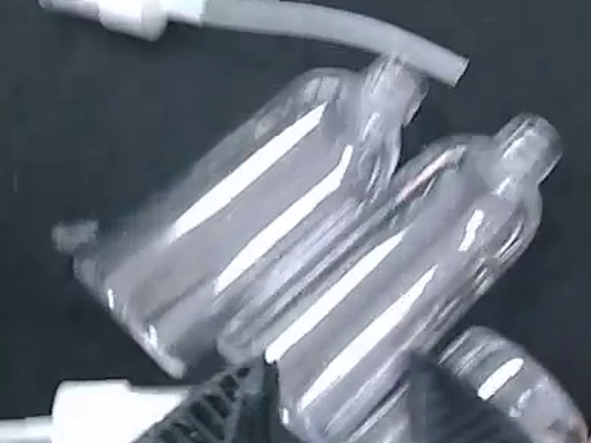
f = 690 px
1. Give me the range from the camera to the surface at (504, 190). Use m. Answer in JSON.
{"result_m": 0.191}
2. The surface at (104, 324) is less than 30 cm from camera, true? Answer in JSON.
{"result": true}
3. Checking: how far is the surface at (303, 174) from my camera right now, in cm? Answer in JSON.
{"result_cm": 17.8}
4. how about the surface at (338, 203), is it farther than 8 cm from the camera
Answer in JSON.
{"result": true}
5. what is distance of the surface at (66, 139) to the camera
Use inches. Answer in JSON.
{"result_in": 9.1}
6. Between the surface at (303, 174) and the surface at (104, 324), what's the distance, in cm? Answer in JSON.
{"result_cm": 7.8}
